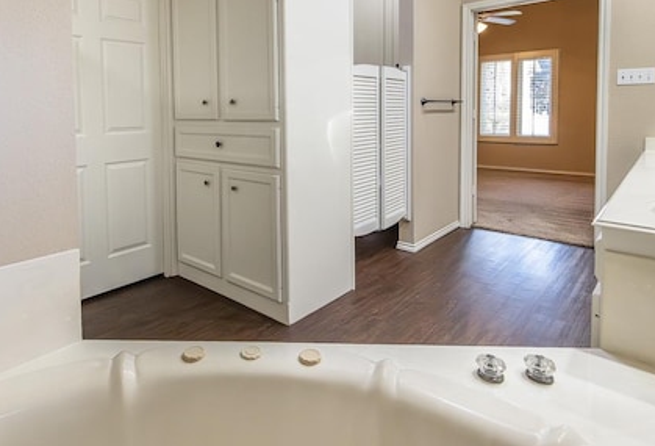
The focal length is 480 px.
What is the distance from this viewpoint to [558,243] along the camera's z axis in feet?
11.8

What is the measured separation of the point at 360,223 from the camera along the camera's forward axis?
10.1 feet

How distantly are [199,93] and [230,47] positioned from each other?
1.30 feet

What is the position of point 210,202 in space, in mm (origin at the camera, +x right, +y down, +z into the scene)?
(-666, -126, 2834)

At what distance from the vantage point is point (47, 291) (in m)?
1.21

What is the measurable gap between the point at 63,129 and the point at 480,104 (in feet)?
26.1

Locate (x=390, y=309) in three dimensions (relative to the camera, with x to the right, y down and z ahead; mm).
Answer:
(342, 451, 2563)

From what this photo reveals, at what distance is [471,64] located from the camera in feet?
12.7

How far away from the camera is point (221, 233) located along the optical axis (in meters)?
2.77

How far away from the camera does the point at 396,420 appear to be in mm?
1036

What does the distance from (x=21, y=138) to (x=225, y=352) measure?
676 millimetres

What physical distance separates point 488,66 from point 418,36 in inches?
205

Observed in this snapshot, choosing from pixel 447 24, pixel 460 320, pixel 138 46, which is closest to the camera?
pixel 460 320

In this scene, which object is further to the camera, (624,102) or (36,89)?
(624,102)

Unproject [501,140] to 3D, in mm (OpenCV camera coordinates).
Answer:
(3067, -1464, 8076)

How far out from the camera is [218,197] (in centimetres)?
277

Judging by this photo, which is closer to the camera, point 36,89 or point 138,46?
point 36,89

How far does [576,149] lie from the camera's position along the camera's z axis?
7.19 metres

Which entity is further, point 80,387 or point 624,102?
point 624,102

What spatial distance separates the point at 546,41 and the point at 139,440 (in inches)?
312

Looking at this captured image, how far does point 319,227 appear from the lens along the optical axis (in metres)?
2.57

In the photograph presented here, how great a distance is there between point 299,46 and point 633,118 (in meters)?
2.31

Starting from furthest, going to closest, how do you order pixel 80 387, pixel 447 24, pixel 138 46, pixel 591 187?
1. pixel 591 187
2. pixel 447 24
3. pixel 138 46
4. pixel 80 387
